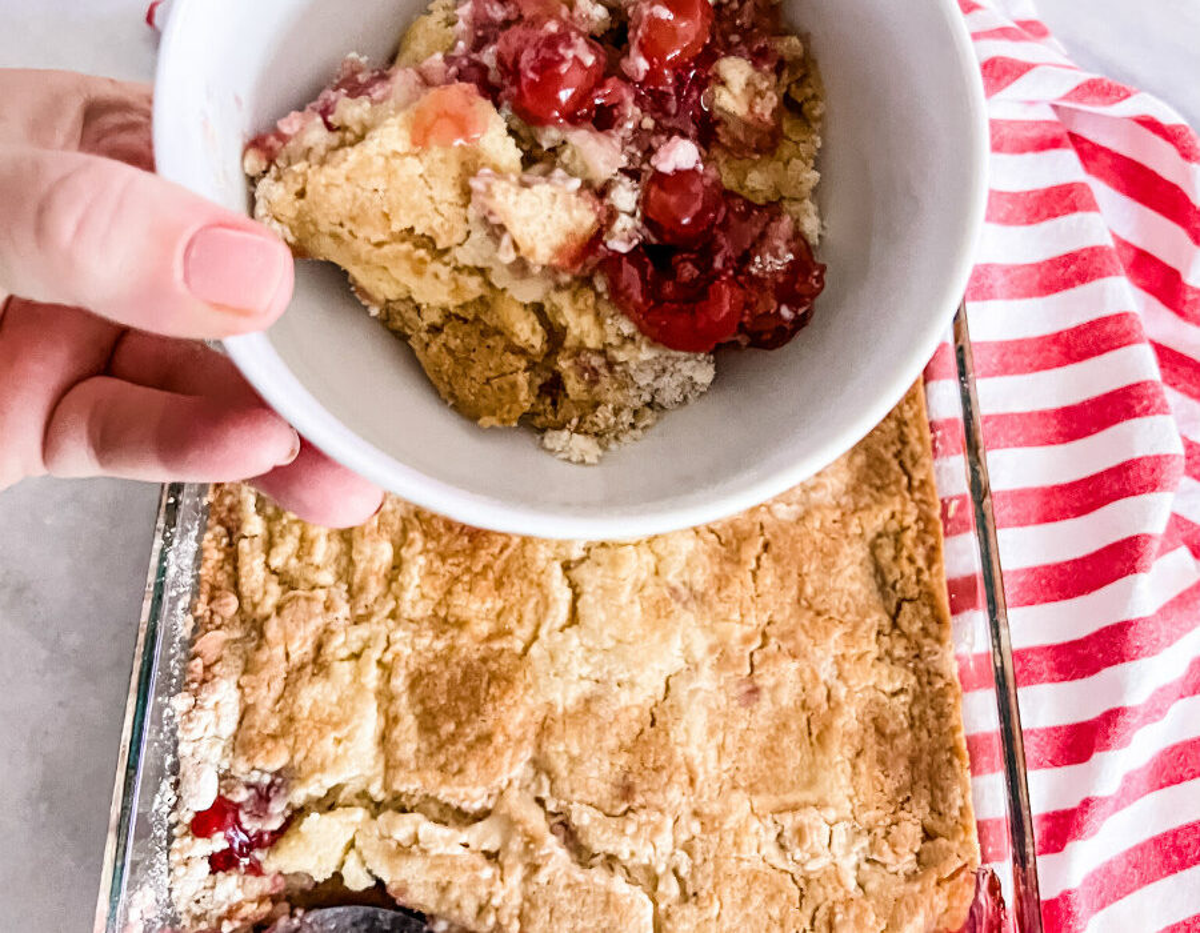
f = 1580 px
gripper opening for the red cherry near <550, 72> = 1.9 centimeters.
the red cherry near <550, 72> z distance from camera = 25.5 centimeters.
